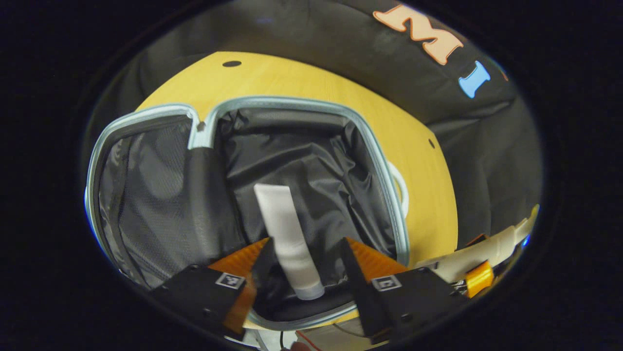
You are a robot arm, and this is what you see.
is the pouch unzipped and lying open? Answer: Yes, it's lying open with its dark lining showing.
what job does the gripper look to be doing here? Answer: packing or unpacking a pouch
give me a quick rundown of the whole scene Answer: An open pouch with a black lining and pale blue-grey trim sits on a yellow board, with a white tube-like item inside it. Two orange-tipped gripper fingers with printed markers reach in from the bottom edge. Dark fabric is behind the board, with colourful letters on it at the upper right.
For my depth test, please say which of pixel x=300, y=249 and pixel x=278, y=91 is the farther object. Answer: pixel x=278, y=91
The table seen at x=311, y=83 or pixel x=204, y=153, farther from camera? Answer: the table seen at x=311, y=83
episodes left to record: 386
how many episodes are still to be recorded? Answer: 386 episodes
